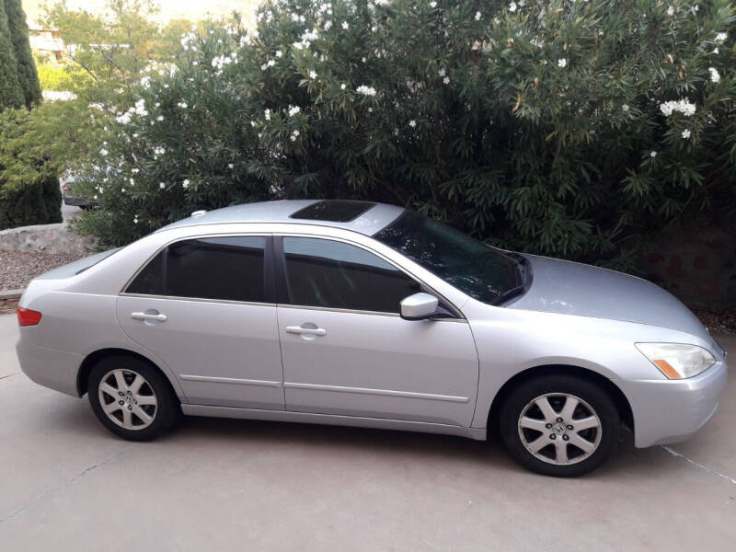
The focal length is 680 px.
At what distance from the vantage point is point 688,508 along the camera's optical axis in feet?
11.7

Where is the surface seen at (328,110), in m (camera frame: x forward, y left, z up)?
(5.89, 0.34, 1.42)

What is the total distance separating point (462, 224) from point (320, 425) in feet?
8.57

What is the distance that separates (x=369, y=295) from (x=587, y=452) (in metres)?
1.49

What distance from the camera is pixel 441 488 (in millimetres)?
3834

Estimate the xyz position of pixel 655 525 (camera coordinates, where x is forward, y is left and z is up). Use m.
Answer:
(3.43, -1.44, -1.25)

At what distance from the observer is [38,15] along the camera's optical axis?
11883mm

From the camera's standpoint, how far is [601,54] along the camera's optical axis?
4.86m

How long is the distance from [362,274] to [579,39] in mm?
2432

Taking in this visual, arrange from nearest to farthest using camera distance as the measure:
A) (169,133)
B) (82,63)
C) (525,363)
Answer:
(525,363), (169,133), (82,63)

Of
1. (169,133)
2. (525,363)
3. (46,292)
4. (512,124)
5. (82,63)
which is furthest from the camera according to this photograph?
(82,63)

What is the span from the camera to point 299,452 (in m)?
4.31

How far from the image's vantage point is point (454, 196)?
626cm

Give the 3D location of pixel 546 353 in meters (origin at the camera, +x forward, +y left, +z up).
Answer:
(3.67, -0.95, -0.42)

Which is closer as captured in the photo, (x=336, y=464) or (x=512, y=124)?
(x=336, y=464)

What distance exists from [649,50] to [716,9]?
0.48m

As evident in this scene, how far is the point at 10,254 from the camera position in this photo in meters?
11.1

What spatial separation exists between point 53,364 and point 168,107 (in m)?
3.32

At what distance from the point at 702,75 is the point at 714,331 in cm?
240

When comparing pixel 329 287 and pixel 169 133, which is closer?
pixel 329 287

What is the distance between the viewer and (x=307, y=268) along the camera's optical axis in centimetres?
412

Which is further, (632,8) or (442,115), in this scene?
(442,115)

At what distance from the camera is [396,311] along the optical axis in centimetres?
394
